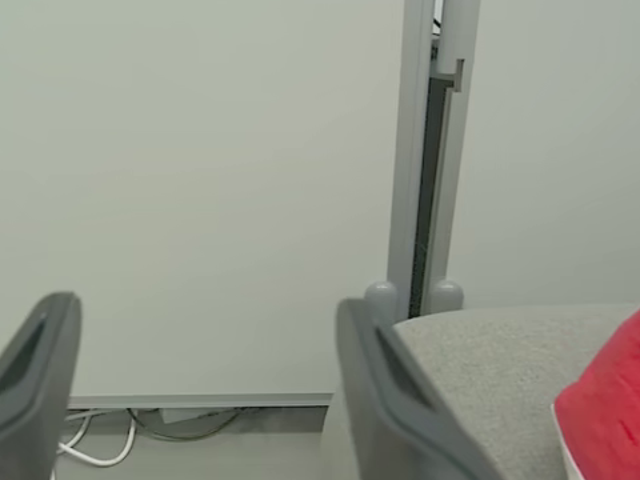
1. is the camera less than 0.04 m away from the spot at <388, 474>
No.
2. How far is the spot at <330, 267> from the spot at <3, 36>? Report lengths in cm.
45.1 cm.
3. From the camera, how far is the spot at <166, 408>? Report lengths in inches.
35.6 in.
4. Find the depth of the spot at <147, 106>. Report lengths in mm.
709 mm.
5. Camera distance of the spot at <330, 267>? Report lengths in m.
0.801 m.
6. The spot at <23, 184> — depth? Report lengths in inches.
28.5 in.
